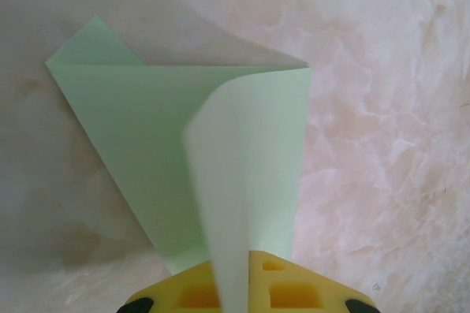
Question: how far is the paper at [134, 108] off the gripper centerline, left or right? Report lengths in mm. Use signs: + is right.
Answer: -29

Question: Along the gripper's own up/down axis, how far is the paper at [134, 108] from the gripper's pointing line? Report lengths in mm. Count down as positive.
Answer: -48

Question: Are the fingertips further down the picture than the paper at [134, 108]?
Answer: yes

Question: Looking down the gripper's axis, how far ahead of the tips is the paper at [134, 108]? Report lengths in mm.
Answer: 5

